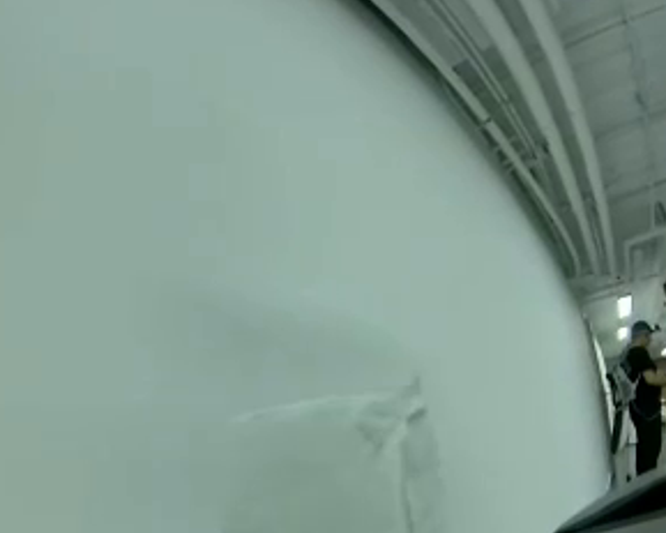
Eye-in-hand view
Operator: Which is nearest the camera out of the spot at 261,444 and the spot at 183,515? Answer in a sentence.
Robot: It's the spot at 261,444.
Operator: The spot at 487,356 or the spot at 637,268: which one is nearer the camera? Answer in a sentence.
Robot: The spot at 487,356 is closer to the camera.
Operator: Tell me the distance between the spot at 637,268 and the spot at 471,224. Roughly is fine. Tell me briefly.
Robot: Roughly 3755 mm in a straight line.
